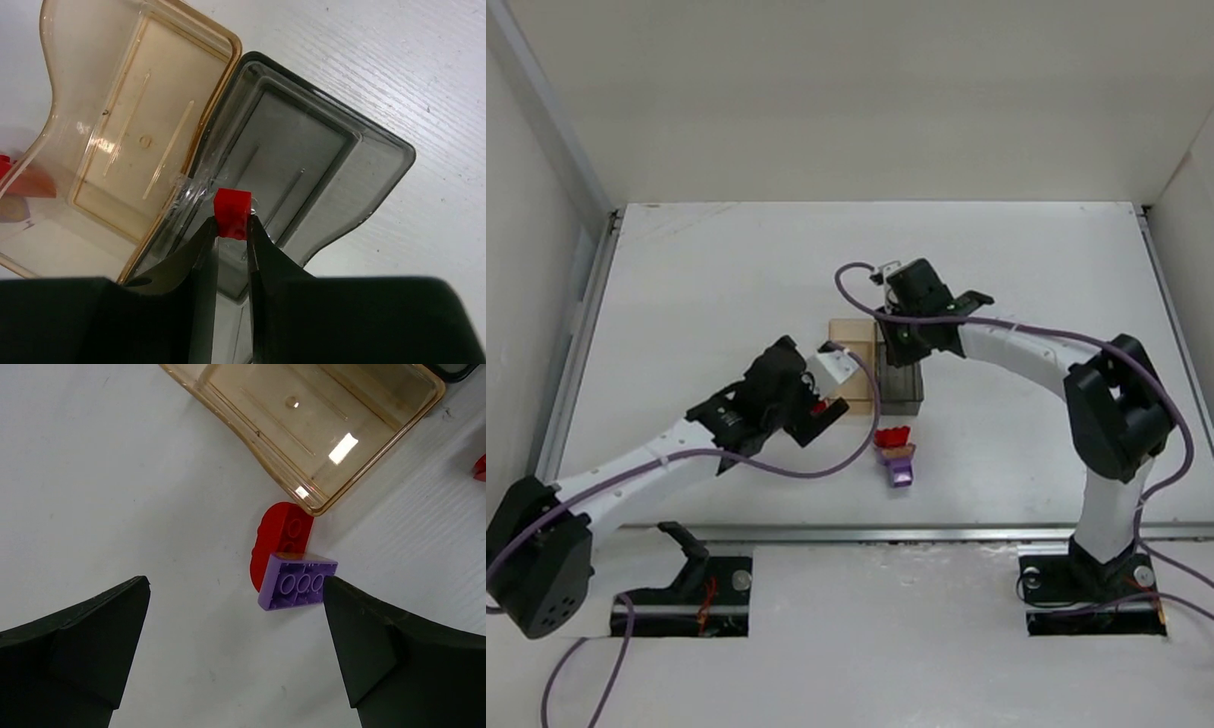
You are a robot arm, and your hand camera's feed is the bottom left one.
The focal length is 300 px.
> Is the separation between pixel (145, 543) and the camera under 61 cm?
yes
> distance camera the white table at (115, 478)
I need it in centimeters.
approx. 27.5 cm
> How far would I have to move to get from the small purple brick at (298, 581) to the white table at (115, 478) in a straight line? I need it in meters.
approx. 0.199 m
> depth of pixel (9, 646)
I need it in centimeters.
approx. 6.6 cm
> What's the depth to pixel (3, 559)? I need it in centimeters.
approx. 35.3 cm
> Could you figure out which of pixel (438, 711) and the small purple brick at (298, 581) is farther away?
the small purple brick at (298, 581)
